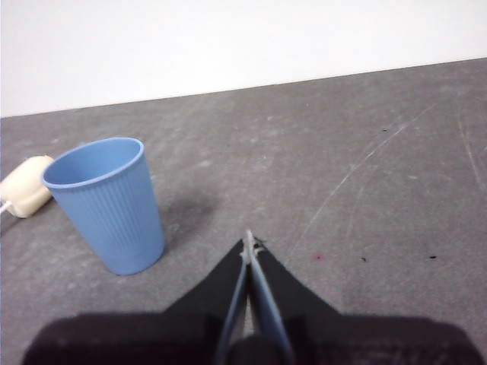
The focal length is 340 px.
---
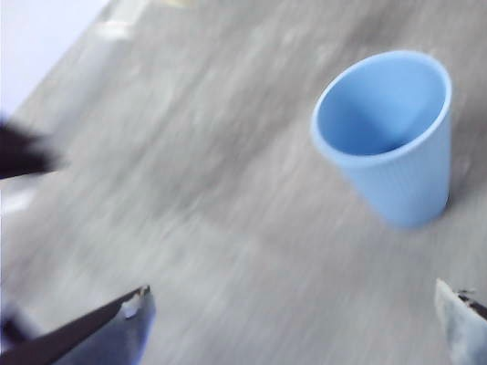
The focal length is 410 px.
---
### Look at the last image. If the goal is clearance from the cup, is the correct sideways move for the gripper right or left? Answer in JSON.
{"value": "left"}

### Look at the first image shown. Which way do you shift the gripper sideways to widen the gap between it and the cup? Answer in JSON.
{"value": "right"}

